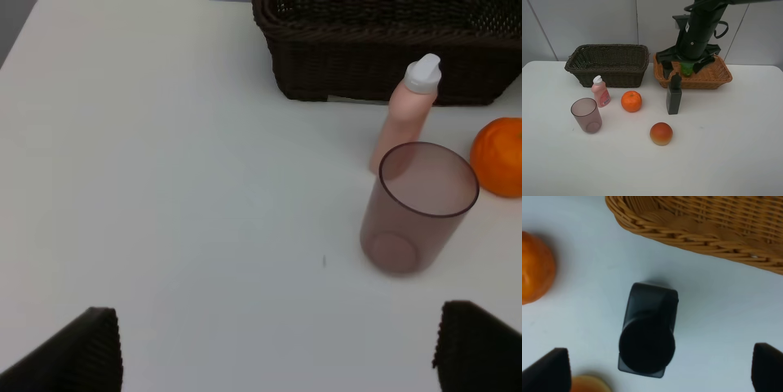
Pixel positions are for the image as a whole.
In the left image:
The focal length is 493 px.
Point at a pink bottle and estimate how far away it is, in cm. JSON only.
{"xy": [405, 111], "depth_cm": 40.9}
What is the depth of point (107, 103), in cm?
50.9
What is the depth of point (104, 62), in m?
0.544
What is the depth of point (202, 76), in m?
0.541
